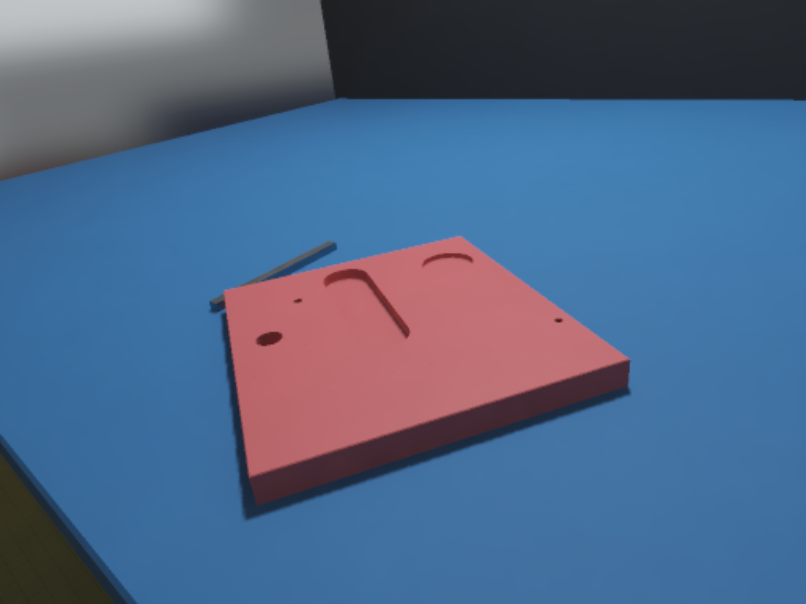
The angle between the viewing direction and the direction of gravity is 64 deg.
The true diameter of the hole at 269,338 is 0.6 inches.
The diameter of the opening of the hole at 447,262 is 1.4 inches.
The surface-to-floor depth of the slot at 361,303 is 0.3 inches.
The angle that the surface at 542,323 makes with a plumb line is 90 deg.
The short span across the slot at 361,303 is 1.2 inches.
